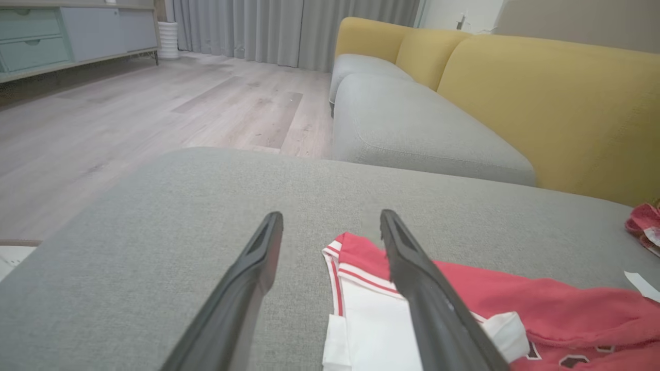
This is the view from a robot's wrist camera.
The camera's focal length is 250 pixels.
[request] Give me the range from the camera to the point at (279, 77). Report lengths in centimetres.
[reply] approximately 283.2 centimetres
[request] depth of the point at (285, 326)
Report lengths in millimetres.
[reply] approximately 204 millimetres
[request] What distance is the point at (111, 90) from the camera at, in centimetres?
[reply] approximately 169.6 centimetres
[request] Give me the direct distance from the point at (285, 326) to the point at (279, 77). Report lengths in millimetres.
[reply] approximately 3054 millimetres
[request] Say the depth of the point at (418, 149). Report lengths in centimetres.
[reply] approximately 68.0 centimetres
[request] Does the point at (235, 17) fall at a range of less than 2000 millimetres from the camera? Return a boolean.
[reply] false
